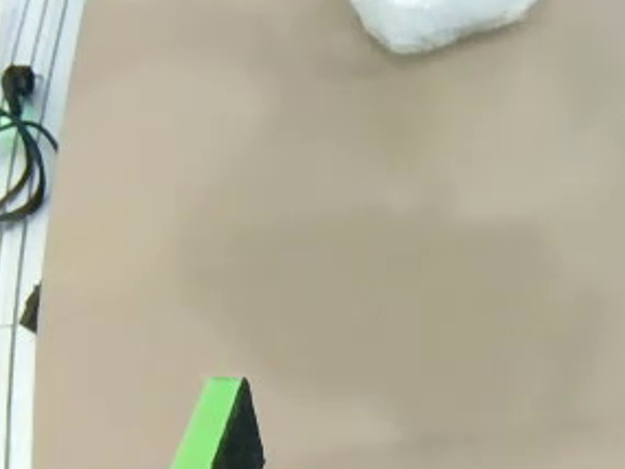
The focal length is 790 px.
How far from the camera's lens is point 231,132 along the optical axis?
637 mm

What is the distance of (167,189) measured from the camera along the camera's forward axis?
2.054 ft

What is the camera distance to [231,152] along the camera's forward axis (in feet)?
2.061

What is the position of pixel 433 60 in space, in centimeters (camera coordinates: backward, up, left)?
(-62.8, 14.0, -9.5)

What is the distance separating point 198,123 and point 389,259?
20.2 cm

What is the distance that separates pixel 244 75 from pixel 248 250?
16.2cm

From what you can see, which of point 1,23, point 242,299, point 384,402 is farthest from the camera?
point 1,23

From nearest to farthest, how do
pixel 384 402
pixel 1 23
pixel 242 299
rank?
pixel 384 402 → pixel 242 299 → pixel 1 23

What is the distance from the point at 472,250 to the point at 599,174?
4.39 inches

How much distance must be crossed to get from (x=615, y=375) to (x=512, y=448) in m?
0.083

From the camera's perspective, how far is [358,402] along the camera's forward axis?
0.521 metres

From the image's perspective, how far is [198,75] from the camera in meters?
0.671

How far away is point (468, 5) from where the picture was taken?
588 mm

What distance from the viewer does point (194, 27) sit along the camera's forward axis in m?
0.698

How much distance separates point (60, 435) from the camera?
554mm

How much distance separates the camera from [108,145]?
0.659 meters

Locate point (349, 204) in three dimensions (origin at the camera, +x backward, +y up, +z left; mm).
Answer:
(-587, 22, -27)

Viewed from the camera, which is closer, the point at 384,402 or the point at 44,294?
the point at 384,402

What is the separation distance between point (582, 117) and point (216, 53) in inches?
12.31

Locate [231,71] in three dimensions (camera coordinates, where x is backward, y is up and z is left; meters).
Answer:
(-0.666, 0.136, 0.071)

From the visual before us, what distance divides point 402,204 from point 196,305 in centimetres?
16.6

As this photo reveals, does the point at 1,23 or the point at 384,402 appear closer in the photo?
the point at 384,402

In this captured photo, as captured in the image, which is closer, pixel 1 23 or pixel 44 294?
pixel 44 294
